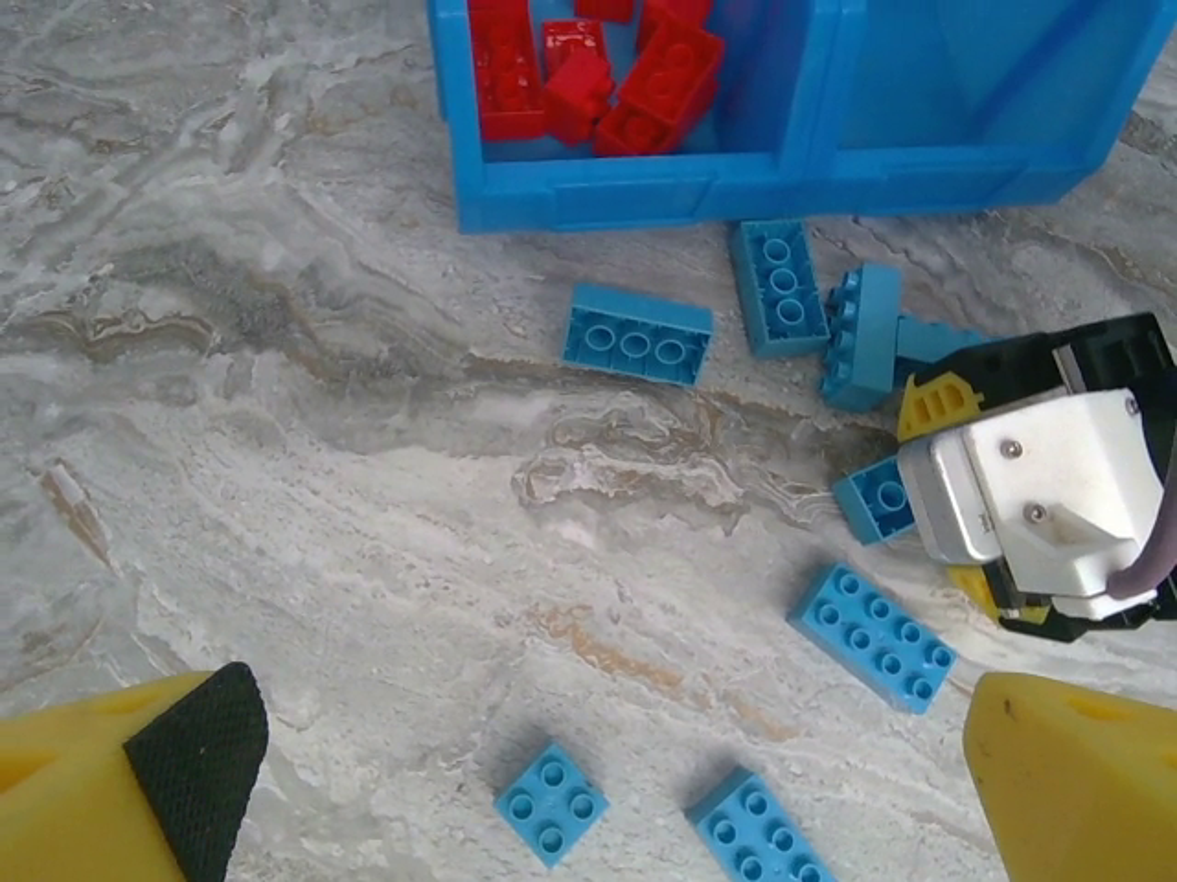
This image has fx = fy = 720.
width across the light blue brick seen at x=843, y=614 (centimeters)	4
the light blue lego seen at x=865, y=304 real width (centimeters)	3
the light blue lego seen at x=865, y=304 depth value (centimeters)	33
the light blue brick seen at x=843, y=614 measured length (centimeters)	7
